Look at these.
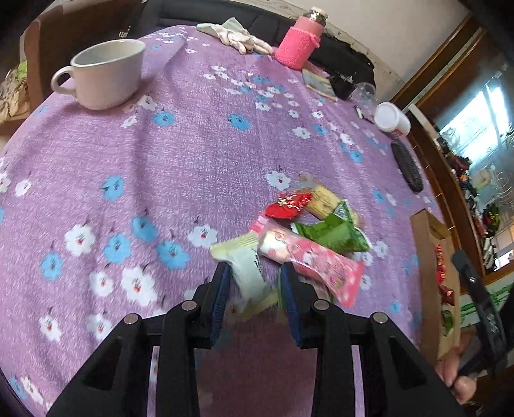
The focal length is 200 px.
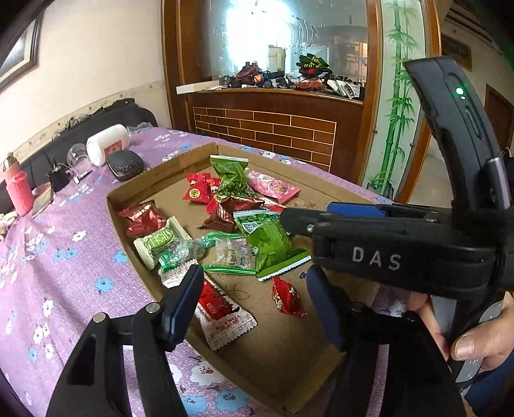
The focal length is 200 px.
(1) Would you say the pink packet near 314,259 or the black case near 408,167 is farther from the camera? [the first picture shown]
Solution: The black case
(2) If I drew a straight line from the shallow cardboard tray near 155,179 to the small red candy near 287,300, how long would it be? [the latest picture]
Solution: 24.6 cm
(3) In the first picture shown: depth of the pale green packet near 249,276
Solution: 12.1 cm
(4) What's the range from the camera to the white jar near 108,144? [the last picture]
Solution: 36.9 cm
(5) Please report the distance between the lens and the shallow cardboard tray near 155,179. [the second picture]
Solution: 26.2 cm
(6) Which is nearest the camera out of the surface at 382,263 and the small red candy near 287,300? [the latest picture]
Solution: The surface at 382,263
